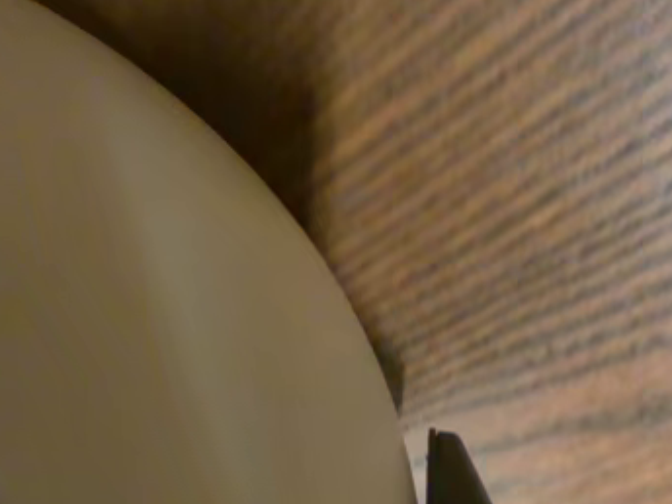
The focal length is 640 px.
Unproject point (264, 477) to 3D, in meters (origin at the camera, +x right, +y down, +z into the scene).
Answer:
(-0.006, 0.020, 0.058)

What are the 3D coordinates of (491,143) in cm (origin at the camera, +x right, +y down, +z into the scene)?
(2.0, -1.4, 8.1)

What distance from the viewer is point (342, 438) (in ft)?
0.224

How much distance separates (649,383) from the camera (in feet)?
0.313

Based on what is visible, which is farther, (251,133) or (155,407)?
(251,133)

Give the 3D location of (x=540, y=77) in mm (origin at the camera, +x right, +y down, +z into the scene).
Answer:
(25, -21, 75)

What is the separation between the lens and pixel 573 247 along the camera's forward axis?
8.6 cm

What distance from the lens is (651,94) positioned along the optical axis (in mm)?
73

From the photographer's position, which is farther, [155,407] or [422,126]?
[422,126]

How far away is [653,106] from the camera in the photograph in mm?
74

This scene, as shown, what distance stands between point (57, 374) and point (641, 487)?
0.098 meters

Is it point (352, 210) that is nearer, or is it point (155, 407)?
point (155, 407)

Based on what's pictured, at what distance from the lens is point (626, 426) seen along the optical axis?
0.330 feet

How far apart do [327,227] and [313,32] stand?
0.090ft

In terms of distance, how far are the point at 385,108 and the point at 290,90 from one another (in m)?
0.013

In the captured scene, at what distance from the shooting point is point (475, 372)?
100 mm

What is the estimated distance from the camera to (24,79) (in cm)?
6.2

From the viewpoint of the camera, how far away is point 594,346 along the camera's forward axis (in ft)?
0.308

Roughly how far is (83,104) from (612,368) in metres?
0.081

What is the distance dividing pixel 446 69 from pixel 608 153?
0.077 feet

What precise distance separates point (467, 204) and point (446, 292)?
0.015m
